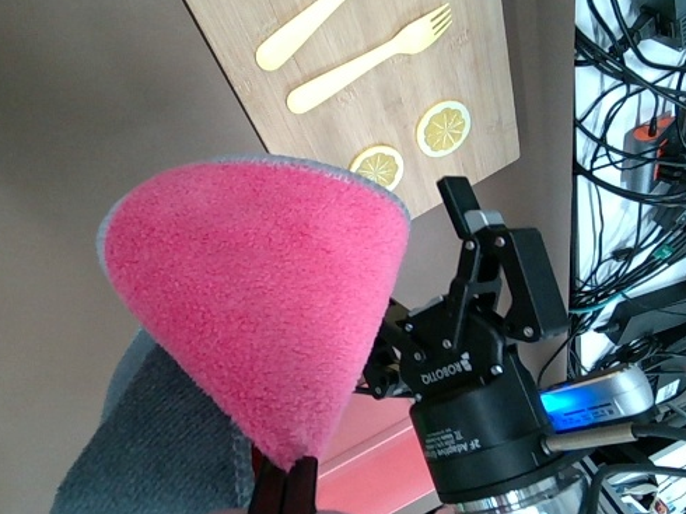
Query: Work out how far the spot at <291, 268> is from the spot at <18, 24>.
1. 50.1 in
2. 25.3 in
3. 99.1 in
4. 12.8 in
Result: 4.
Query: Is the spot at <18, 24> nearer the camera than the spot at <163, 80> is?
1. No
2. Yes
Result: 2.
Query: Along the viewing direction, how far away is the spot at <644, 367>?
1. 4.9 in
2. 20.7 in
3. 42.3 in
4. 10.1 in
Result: 3.
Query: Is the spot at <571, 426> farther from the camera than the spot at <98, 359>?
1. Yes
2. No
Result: 2.
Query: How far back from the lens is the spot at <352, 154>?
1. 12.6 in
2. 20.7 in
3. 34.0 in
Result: 2.
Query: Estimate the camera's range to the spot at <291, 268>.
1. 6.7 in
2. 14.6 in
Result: 1.
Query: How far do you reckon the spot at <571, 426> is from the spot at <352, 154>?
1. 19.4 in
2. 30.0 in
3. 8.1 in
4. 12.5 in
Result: 4.
